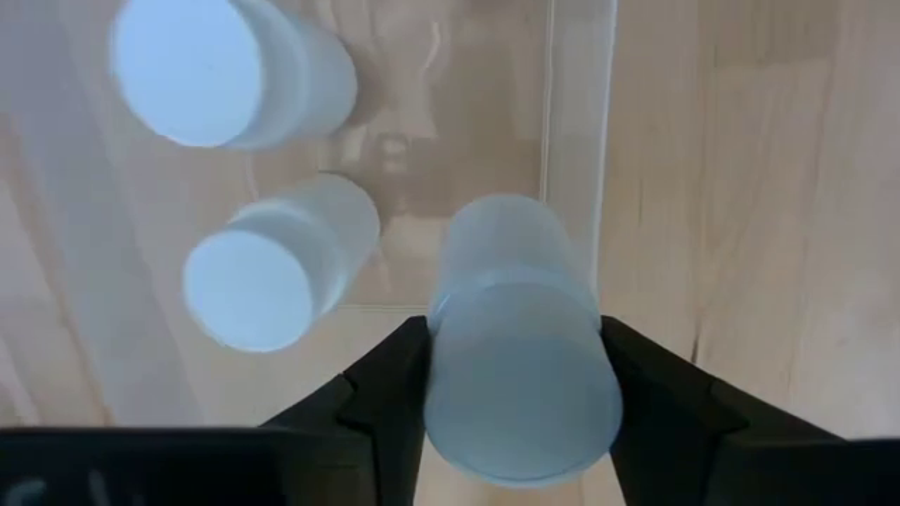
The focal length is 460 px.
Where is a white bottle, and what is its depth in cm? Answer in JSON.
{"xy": [273, 267], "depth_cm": 11.2}
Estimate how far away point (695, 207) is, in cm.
17.6
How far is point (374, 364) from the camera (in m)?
0.078
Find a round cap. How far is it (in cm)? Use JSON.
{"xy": [186, 56], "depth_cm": 9.4}
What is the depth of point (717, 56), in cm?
15.9
